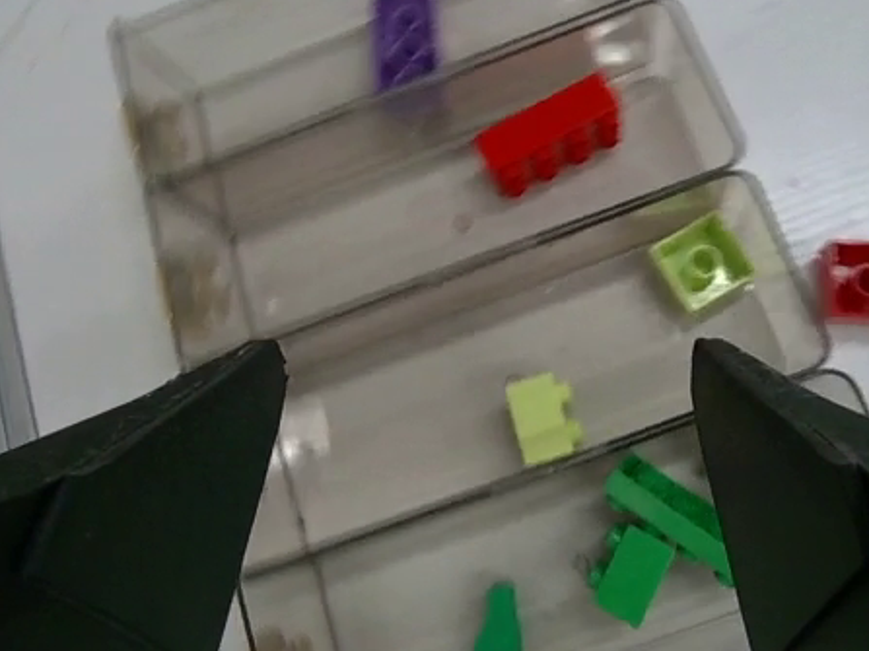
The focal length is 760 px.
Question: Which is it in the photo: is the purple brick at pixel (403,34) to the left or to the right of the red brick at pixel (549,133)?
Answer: left

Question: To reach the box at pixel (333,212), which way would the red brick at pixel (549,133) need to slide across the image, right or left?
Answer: left

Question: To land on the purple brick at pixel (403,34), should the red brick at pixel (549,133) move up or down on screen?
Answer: up

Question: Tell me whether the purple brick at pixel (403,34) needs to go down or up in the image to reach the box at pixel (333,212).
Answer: down

